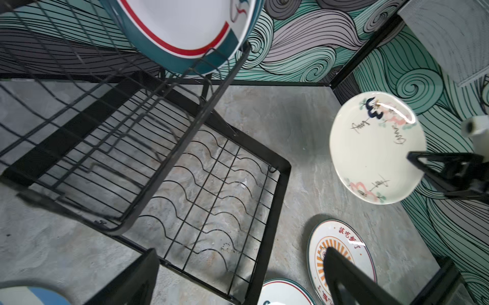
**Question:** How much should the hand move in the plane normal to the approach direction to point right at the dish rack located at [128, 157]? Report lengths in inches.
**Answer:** 9.0 in left; 2.8 in down

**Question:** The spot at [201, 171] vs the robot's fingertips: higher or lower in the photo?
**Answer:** higher

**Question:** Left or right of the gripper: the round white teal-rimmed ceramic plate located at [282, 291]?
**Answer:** right

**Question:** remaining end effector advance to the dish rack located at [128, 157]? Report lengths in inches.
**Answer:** approximately 9.7 in

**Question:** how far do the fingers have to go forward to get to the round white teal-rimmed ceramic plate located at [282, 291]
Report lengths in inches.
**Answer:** approximately 4.9 in

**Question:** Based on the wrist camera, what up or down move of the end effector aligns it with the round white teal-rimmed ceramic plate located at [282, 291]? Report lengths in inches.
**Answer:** 11.4 in down

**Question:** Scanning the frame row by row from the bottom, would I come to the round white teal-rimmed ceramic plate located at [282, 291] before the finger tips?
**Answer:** yes

